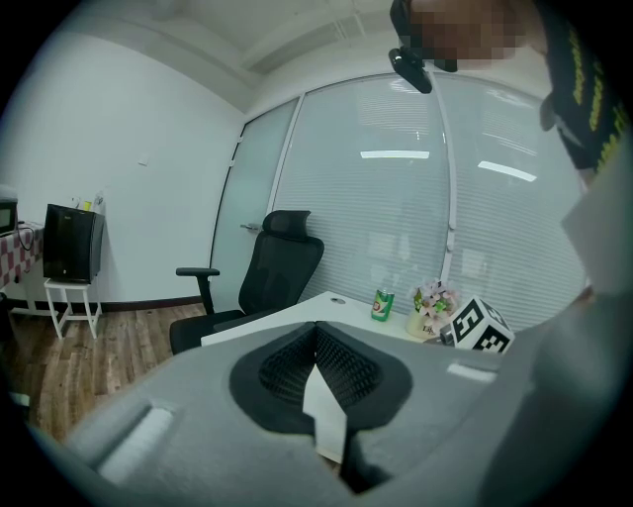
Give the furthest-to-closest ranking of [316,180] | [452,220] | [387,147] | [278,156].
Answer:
[278,156]
[316,180]
[387,147]
[452,220]

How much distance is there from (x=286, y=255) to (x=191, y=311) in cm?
145.2

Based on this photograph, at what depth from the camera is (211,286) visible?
1561 mm

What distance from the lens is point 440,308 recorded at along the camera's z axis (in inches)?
12.80

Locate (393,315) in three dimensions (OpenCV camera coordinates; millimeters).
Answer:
(318, 264, 544)

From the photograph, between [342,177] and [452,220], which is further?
[342,177]

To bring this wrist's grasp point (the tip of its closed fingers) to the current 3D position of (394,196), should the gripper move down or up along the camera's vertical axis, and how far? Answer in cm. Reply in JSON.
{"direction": "up", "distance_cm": 33.0}

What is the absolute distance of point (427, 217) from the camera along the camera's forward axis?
601 millimetres

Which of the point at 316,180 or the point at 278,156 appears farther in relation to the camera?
the point at 278,156

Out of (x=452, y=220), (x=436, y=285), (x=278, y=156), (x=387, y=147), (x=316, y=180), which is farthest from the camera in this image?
(x=278, y=156)

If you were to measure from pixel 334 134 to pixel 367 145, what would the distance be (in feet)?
0.87

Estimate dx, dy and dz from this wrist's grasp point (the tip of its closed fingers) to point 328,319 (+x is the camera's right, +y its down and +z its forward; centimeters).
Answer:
(3.4, 16.5, 34.0)

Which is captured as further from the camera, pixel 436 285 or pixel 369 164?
pixel 369 164

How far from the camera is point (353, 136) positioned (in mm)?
793

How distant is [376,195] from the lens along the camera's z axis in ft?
2.38

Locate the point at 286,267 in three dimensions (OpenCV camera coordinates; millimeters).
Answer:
(-154, 88, 773)

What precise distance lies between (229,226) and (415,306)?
158.7 cm

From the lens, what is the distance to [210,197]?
4.702ft

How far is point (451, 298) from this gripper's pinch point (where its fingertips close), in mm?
442

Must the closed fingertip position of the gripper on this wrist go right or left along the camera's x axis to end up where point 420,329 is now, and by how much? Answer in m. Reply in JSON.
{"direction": "right", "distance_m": 0.320}

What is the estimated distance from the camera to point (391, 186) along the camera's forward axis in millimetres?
688

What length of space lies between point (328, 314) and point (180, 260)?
1700 millimetres

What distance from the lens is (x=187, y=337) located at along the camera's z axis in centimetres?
51.2

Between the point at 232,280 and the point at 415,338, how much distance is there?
4.716ft

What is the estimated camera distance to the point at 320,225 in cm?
87.3

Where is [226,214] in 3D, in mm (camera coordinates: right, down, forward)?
(-939, -391, 1427)

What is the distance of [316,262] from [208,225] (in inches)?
59.42
